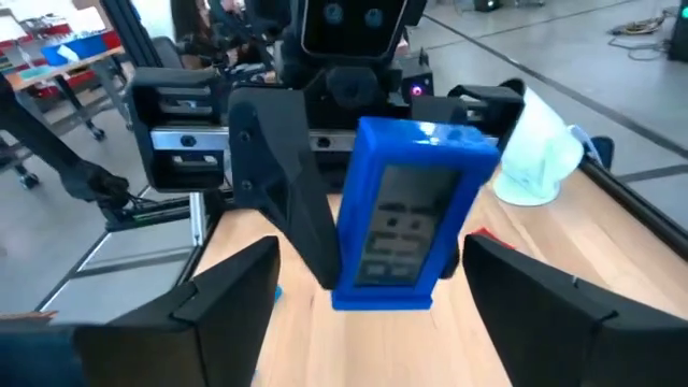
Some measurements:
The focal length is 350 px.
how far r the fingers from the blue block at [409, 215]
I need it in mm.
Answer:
19
